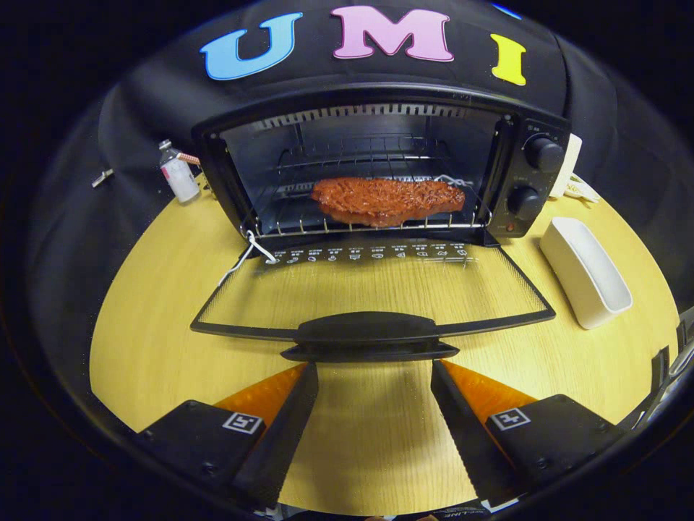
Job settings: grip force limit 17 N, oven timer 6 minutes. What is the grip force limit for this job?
17 N
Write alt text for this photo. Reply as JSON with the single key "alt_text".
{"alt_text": "A two-fingered gripper in front of an open black toaster oven with a reddish-brown piece of food on its rack, with the letters U, M and I on the dark backdrop behind."}
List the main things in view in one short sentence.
A black toaster oven with its door open and a reddish-brown piece of food inside, a bottle, a white rectangular container, a table, colorful letters and two gripper fingers are in view.
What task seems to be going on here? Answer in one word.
Cooking
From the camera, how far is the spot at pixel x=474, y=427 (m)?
roughly 0.059 m
